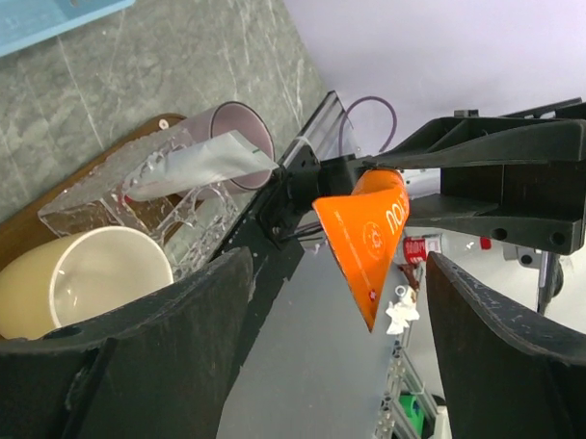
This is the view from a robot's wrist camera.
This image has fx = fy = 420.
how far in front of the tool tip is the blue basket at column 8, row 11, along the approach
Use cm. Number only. 25.8
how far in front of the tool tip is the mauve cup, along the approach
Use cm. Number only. 24.9
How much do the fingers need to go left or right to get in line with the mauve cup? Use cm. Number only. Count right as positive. -12.0
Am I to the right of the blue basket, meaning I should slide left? Yes.
